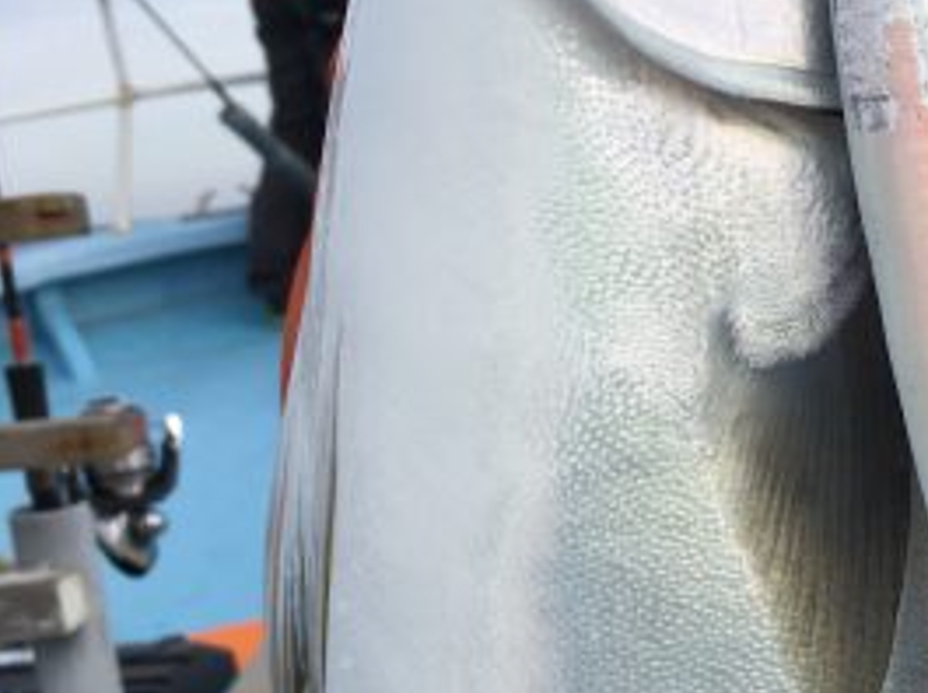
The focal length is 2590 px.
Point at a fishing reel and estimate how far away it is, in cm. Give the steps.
Position in the image: (131, 495)
Edge pixels: (124, 572), (127, 407)
Size in the image = sqrt((127 - 124)^2 + (572 - 407)^2) = 165 px
Physical size ≈ 10.8 cm
Depth = focal length * physical size / size in the image = 2590 * 10.8 / 165 = 169.5 cm
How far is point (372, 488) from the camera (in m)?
0.791
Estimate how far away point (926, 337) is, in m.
0.745
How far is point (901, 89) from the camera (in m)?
0.749
